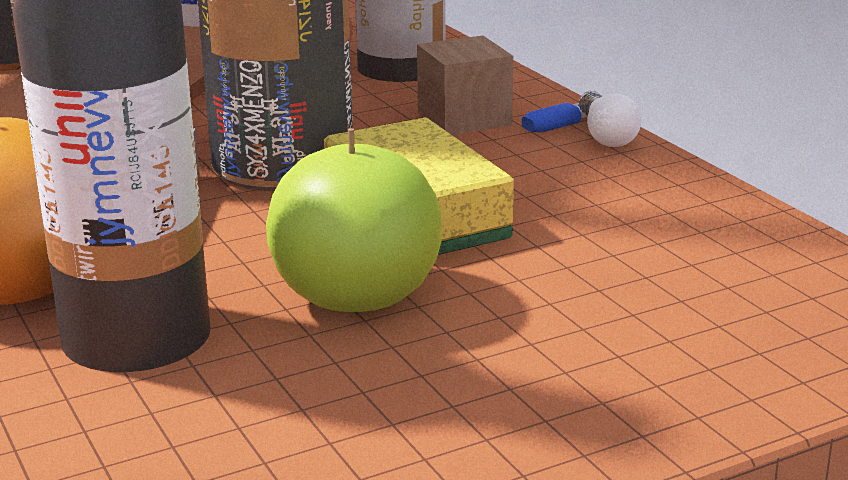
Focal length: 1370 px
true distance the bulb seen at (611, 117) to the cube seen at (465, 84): 8.3 cm
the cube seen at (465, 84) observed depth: 74.4 cm
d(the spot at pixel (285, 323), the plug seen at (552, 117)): 25.0 cm
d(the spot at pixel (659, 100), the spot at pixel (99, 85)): 272.2 cm
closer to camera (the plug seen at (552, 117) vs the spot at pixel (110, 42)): the spot at pixel (110, 42)
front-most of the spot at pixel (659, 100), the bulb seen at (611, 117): the bulb seen at (611, 117)
